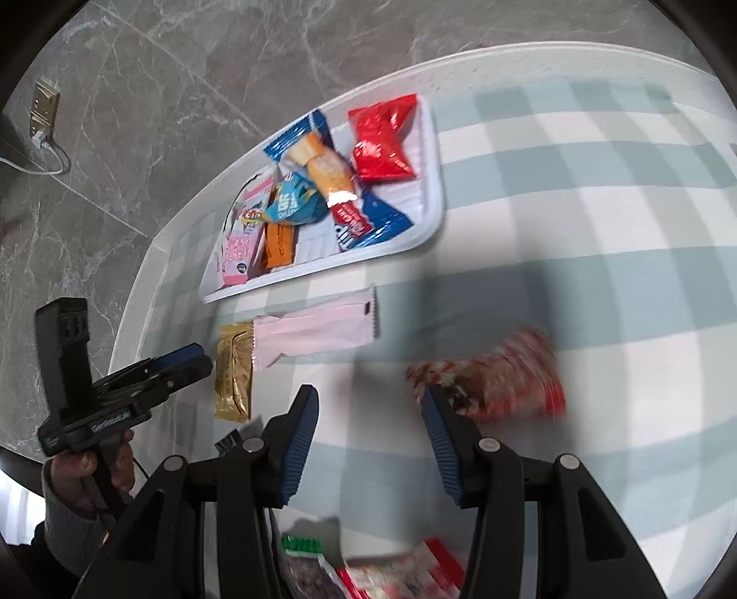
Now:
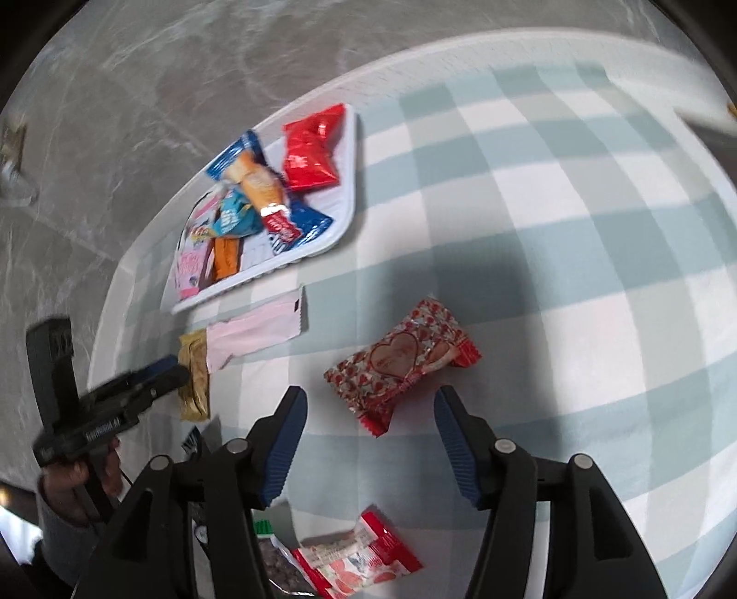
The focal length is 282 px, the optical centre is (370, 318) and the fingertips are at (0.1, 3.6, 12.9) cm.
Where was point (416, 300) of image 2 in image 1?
[508, 320]
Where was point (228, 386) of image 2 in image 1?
[275, 387]
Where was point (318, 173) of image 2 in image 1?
[392, 165]
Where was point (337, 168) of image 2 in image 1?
[411, 162]
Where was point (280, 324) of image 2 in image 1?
[347, 328]
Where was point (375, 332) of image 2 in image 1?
[458, 348]
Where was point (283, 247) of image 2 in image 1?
[351, 241]
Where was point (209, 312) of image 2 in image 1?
[255, 302]
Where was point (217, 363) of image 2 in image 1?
[264, 361]
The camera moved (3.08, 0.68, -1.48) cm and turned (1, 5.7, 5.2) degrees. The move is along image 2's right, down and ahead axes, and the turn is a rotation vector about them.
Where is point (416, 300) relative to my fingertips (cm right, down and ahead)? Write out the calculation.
Same point in image 1: (508, 320)
Lens distortion: too large to triangulate
Estimated depth ≈ 15.9 cm
Right of the camera = (x - centre x) · depth / focal length = (416 - 370) · 15.9 / 282 = 2.6 cm
Down from the camera = (y - centre y) · depth / focal length = (300 - 318) · 15.9 / 282 = -1.0 cm
Offset = (right, down, depth) - fingertips = (2.6, -1.0, 15.9) - (0.1, 3.6, 12.9) = (2.5, -4.6, 3.0) cm
Between the fingers? no
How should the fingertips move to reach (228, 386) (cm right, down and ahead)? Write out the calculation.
Same point in image 1: (275, 387)
Lens distortion: too large to triangulate
Estimated depth ≈ 20.9 cm
Right of the camera ≈ -11.8 cm
Down from the camera ≈ 5.7 cm
Offset = (right, down, depth) - fingertips = (-11.8, 5.7, 20.9) - (0.1, 3.6, 12.9) = (-11.9, 2.1, 8.0) cm
Between the fingers? no
